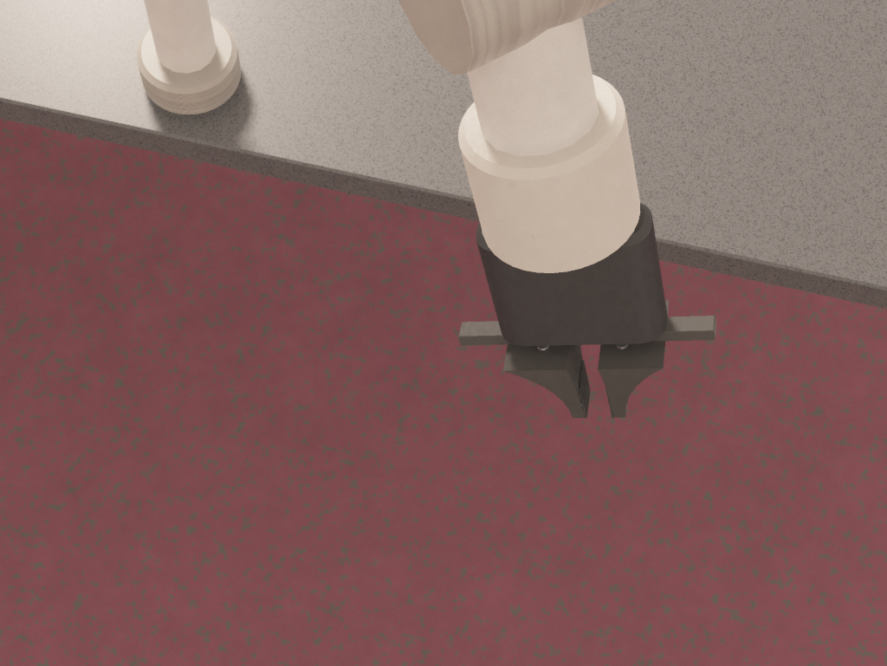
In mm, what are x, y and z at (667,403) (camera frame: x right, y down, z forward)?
(287, 91, 1941)

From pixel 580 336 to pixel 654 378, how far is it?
4.400 ft

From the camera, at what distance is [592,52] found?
1197 millimetres

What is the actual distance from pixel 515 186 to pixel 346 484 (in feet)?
4.46

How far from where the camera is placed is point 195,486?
1.88 meters

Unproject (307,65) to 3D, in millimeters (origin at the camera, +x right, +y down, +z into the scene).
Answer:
(-107, -209, 1185)

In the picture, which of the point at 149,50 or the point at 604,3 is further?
the point at 149,50

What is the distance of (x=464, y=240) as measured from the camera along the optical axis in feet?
6.70

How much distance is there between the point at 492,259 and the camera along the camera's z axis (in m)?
0.61

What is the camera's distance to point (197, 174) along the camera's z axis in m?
2.08

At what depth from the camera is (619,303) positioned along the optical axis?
2.019ft

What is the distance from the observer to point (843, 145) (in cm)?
116.3

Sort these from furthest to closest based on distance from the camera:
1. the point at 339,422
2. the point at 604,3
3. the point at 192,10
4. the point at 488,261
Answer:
the point at 339,422
the point at 192,10
the point at 488,261
the point at 604,3

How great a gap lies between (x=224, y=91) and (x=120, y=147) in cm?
98.4

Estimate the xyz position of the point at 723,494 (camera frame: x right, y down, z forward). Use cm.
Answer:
(34.9, 20.1, 188.8)

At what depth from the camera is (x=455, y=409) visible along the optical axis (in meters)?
1.93

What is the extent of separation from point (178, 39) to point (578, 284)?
0.58 m

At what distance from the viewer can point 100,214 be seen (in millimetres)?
2046

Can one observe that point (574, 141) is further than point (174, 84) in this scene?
No

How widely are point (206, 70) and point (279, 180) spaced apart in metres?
0.94

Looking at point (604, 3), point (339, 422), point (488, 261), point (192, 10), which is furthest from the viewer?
point (339, 422)

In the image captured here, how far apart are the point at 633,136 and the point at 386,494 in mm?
825

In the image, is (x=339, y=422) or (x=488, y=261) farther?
(x=339, y=422)
